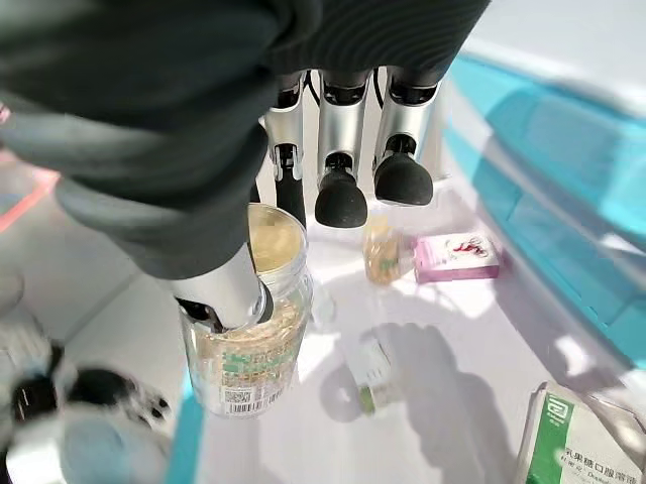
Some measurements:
- pixel (340, 88) depth from viewpoint (millimeters): 104
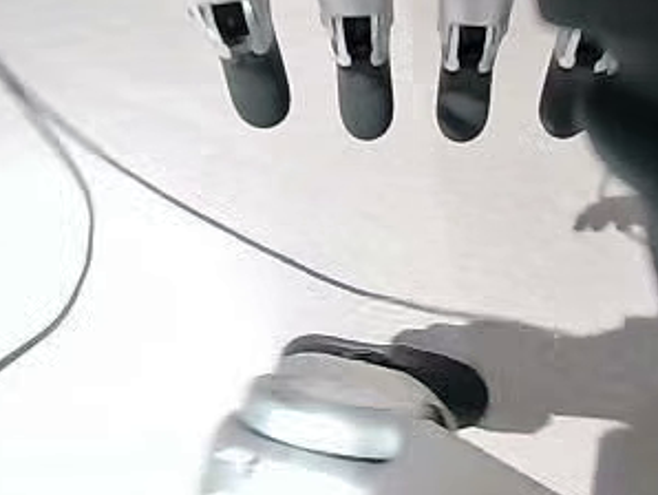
- the cart caster @ (292, 491) depth from viewpoint (millimeters): 303
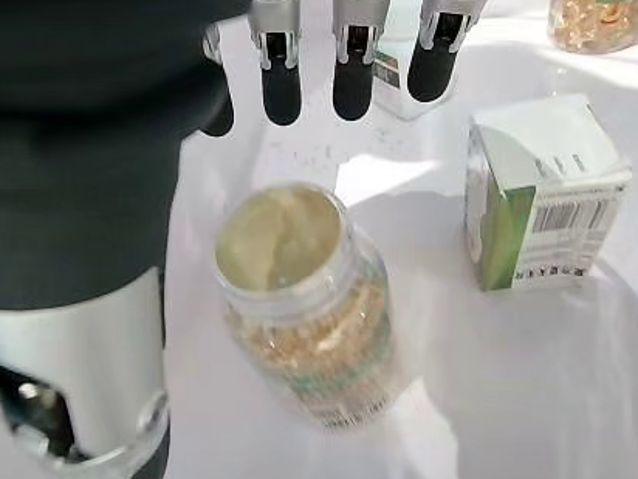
- pixel (369, 16) depth from viewpoint (millimeters): 126
